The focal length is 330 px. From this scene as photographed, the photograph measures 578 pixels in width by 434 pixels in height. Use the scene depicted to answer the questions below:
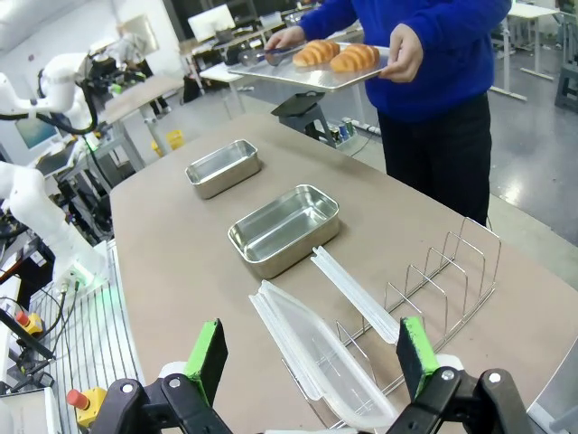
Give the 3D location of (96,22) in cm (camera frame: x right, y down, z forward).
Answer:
(-312.0, -328.3, 389.4)

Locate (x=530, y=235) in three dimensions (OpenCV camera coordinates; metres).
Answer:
(1.294, 0.053, 1.420)

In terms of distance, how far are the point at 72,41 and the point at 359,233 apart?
5711mm

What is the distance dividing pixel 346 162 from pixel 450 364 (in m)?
0.676

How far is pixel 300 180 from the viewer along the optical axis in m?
0.735

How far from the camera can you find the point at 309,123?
2424 mm

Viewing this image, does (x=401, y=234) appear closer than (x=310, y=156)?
Yes

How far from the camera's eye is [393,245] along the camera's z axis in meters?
0.522

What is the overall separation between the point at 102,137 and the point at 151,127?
14.92 inches

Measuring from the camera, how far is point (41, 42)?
353.4cm

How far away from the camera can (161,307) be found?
0.564m

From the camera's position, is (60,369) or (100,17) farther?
(100,17)

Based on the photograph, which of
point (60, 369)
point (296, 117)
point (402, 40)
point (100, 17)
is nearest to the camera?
point (402, 40)

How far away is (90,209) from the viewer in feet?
7.201

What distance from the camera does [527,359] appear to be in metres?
0.310

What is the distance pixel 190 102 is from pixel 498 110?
13.842 ft

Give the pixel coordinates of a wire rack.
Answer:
(452, 270)

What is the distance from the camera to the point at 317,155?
0.795 meters
